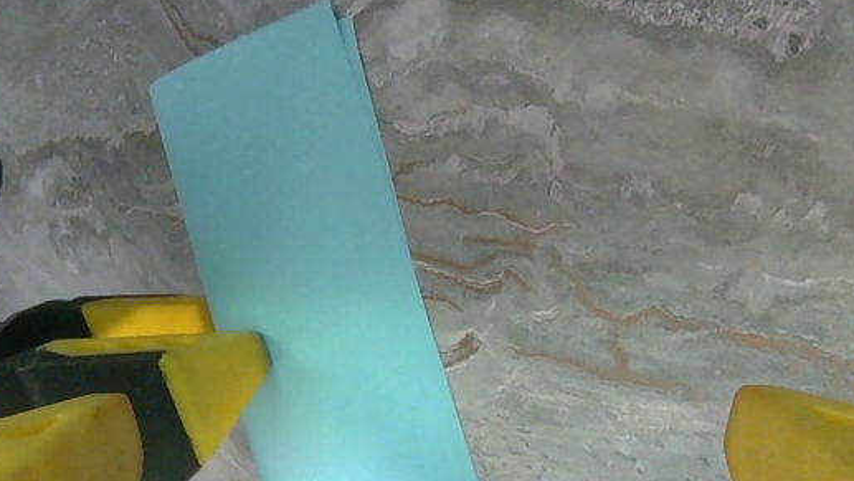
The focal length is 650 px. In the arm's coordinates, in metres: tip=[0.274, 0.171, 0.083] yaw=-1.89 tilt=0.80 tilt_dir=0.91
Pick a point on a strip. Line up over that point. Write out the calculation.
Strip: pixel (327, 326)
Going straight down, the gripper lands at: (649, 292)
Offset right in the image ≈ -0.111 m
Offset up in the image ≈ -0.039 m
Image right, in the arm's axes = (cos(yaw), sin(yaw)) = (cos(-1.89), sin(-1.89)) = (-0.314, -0.949)
Image up, in the arm's axes = (-sin(yaw), cos(yaw)) = (0.949, -0.314)
Move = offset right × image right + offset up × image up = -0.111 × (-0.314, -0.949) + (-0.039) × (0.949, -0.314) = (-0.002, 0.118) m
Goal = tip + move = (0.274, 0.171) + (-0.002, 0.118) = (0.272, 0.289) m
Length of the move = √((-0.002)² + 0.118²) = 0.118 m
Lined up before the move (within 0.02 m)? 0.118 ≥ 0.02, so no
